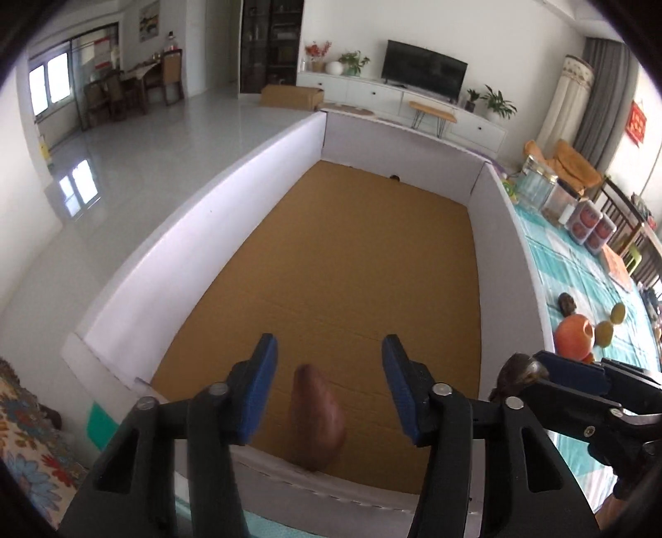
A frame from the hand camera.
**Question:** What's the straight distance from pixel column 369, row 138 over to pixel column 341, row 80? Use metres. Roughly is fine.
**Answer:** About 2.49 metres, straight-line.

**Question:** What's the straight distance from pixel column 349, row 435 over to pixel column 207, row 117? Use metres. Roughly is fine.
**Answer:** About 2.91 metres, straight-line.

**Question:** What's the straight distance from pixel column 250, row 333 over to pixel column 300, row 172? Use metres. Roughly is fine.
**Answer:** About 0.25 metres, straight-line.

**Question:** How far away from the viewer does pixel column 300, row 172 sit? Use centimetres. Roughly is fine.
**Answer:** The camera is 36 centimetres from pixel column 300, row 172.

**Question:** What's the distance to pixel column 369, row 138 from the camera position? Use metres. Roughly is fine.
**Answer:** Approximately 0.36 metres.

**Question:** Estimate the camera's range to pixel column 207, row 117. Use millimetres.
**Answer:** Close to 2097 millimetres.

